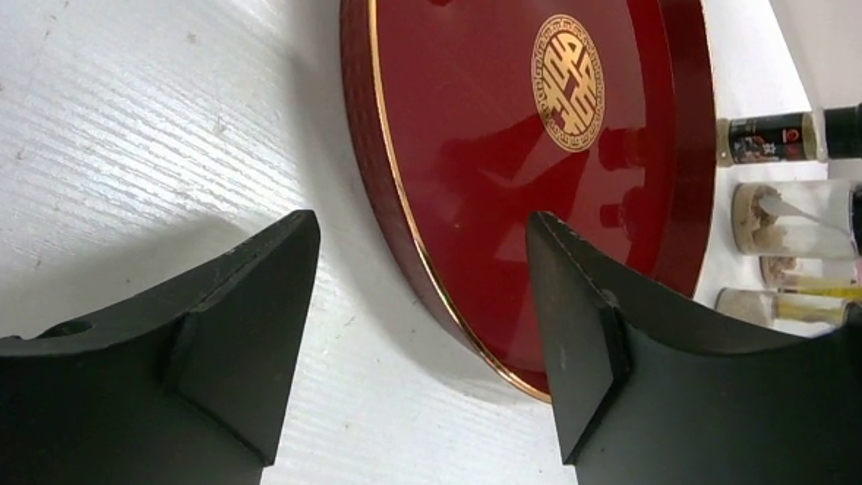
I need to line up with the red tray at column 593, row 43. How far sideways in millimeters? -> right 90
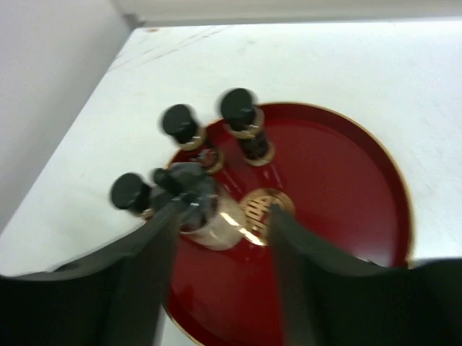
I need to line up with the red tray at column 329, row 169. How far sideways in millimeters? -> right 122
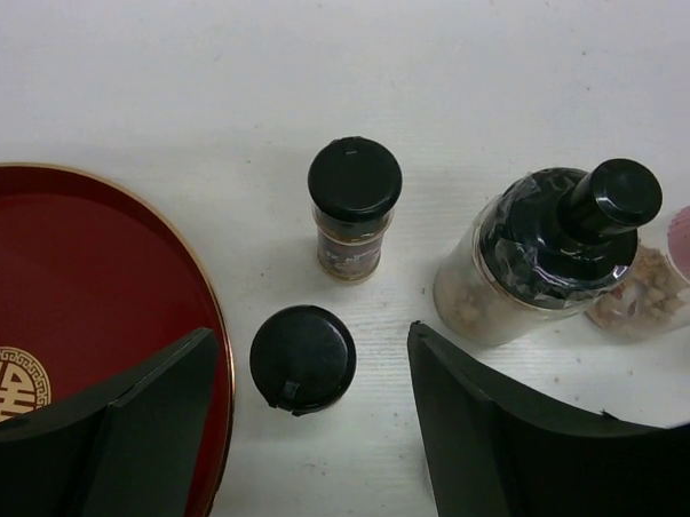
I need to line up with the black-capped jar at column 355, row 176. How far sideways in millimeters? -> right 18
